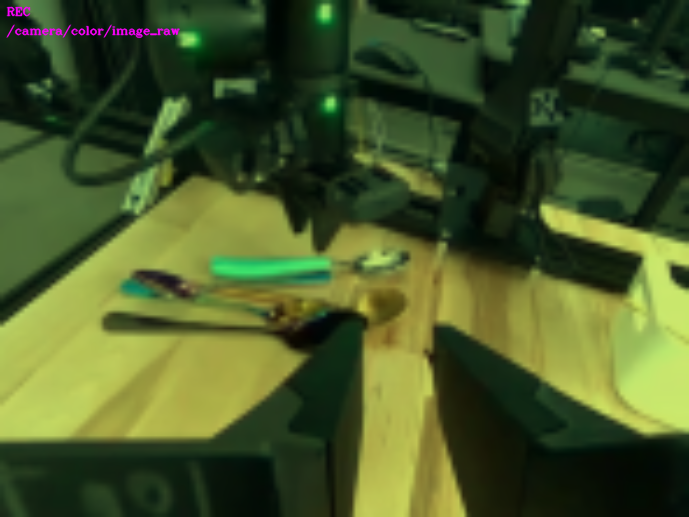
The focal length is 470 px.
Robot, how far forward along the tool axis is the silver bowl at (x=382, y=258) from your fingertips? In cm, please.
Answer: 35.5
